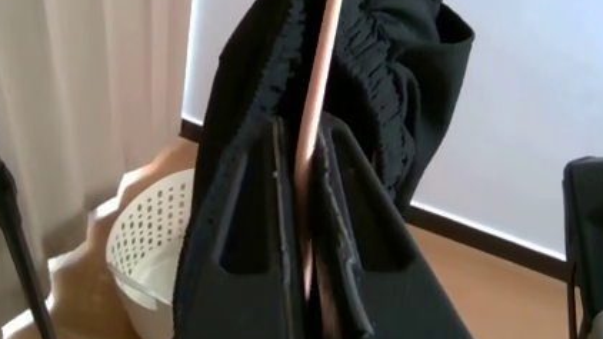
**Question:** What's the depth of the spot at pixel [590, 116] in this frame?
**Answer:** ~1211 millimeters

**Question:** Tell me how far into the scene the spot at pixel [129, 47] sits, measured from the camera.
**Answer:** ~1156 millimeters

**Question:** How far away from the viewer does the spot at pixel [130, 246] sit?
**Answer:** ~1189 millimeters

**Question:** How far is the spot at pixel [145, 176] from me, looking through this camera?
**Answer:** ~1605 millimeters

